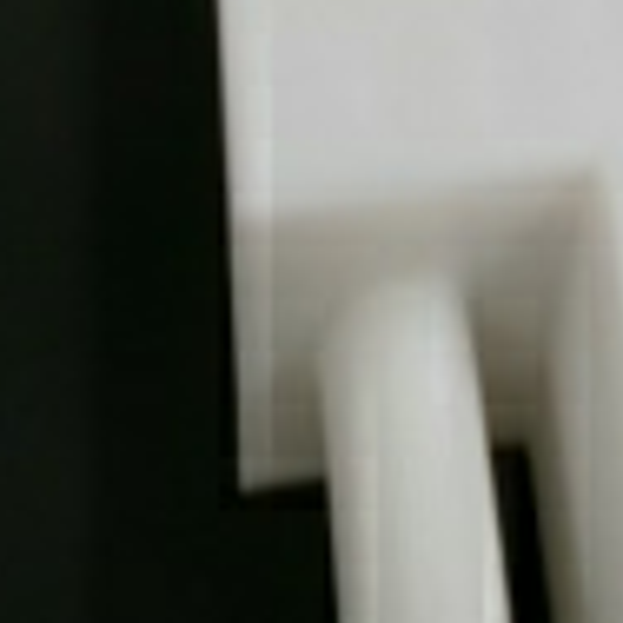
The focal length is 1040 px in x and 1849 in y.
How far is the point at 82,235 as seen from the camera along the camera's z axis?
119mm

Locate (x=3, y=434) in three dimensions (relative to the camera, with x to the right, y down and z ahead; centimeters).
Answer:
(-3.3, 0.7, 11.1)

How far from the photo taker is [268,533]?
0.356 feet

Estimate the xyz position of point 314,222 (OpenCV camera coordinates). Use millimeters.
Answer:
(0, -4, 91)

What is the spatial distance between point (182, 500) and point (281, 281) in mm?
23

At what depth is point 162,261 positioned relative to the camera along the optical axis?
11.8cm

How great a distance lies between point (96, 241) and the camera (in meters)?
0.118

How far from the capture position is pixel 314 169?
0.297 feet

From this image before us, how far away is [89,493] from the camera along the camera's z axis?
4.31 inches

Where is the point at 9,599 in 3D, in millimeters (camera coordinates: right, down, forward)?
(-31, 17, 106)

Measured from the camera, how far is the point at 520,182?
9.2cm

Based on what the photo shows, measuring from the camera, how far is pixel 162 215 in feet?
0.393

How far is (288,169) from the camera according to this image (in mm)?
90
